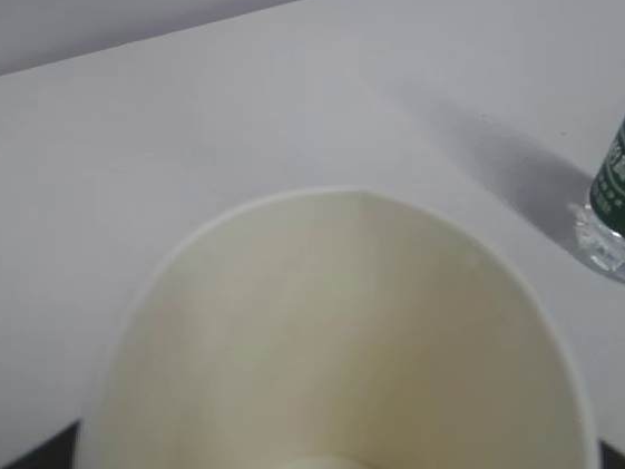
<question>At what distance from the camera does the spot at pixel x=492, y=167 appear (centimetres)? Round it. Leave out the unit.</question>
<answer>31</answer>
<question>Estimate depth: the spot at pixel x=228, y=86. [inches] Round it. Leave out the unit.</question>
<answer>14</answer>
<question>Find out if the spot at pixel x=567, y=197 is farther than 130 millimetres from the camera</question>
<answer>yes</answer>
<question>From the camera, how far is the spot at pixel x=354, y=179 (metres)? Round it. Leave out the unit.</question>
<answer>0.30</answer>
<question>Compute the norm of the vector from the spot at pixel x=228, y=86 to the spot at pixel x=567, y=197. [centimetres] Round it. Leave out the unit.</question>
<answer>22</answer>
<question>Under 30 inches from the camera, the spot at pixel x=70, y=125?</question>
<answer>yes</answer>
